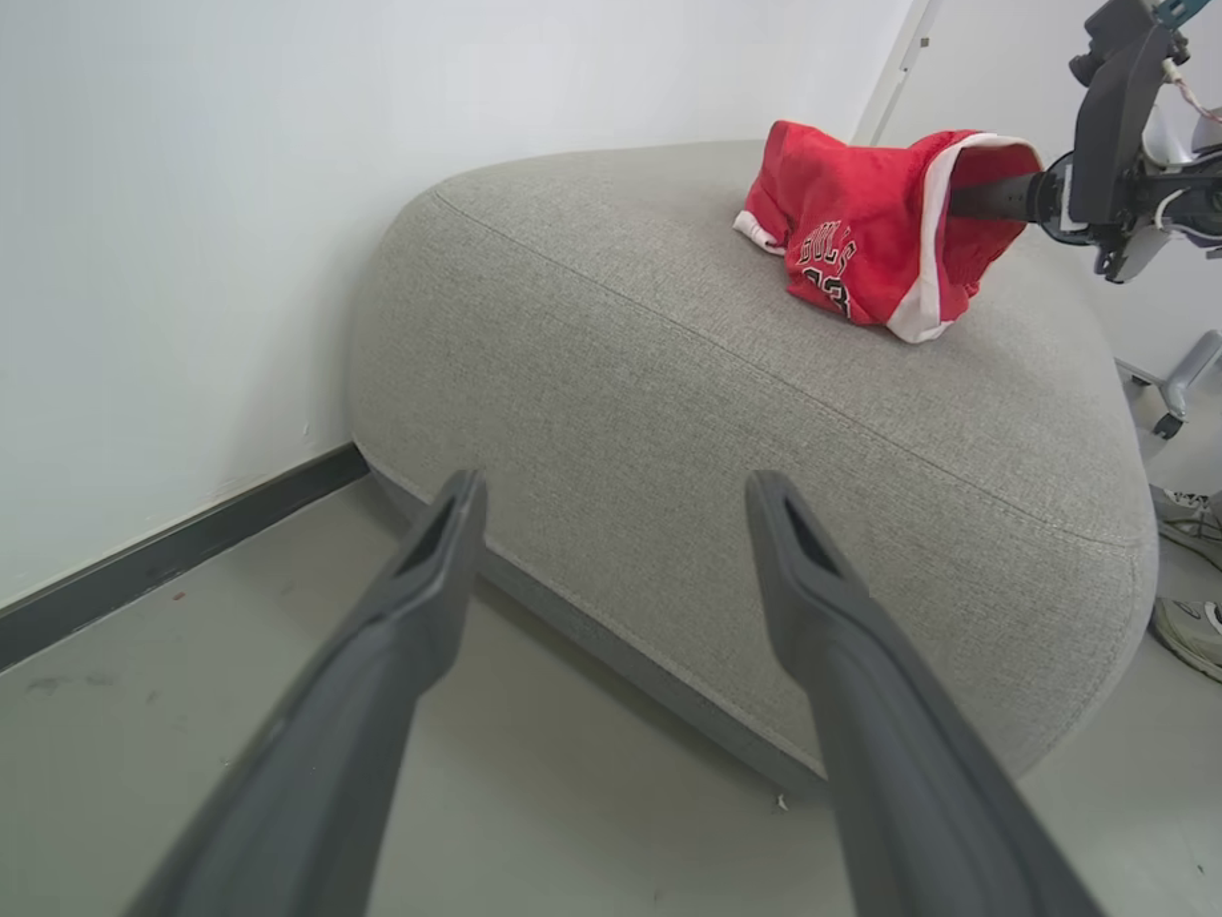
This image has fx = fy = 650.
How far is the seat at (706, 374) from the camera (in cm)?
40.2
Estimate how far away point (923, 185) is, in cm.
37.1
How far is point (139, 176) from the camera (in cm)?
34.3
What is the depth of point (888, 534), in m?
0.35
